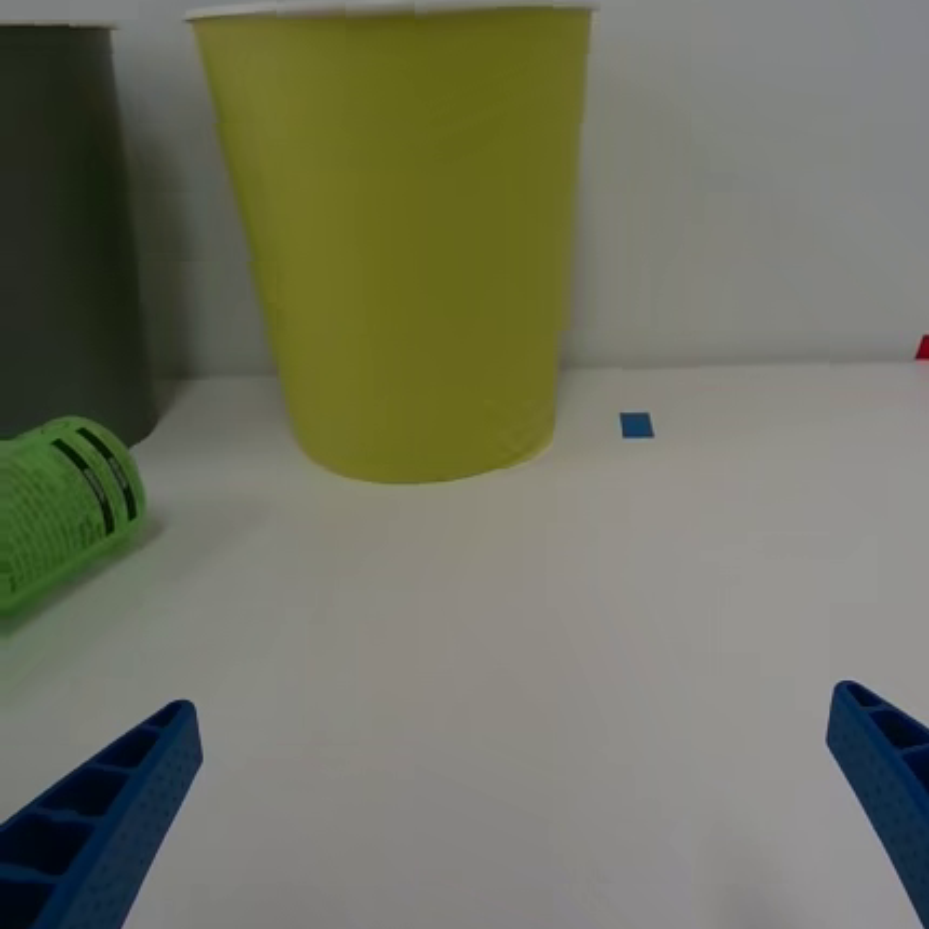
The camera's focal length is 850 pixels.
compared to the tapered yellow-green white-rimmed bin @ (409, 221), the gray bin @ (70, 299) is more to the left in this shot.
The green-labelled bottle @ (59, 500), when compared with the tapered yellow-green white-rimmed bin @ (409, 221) in the photo, sits on the left.
In this shot, the vertical image direction of the green-labelled bottle @ (59, 500) with respect to the tapered yellow-green white-rimmed bin @ (409, 221) is down.
the on-screen vertical direction for getting the green-labelled bottle @ (59, 500) to the gray bin @ (70, 299) is up
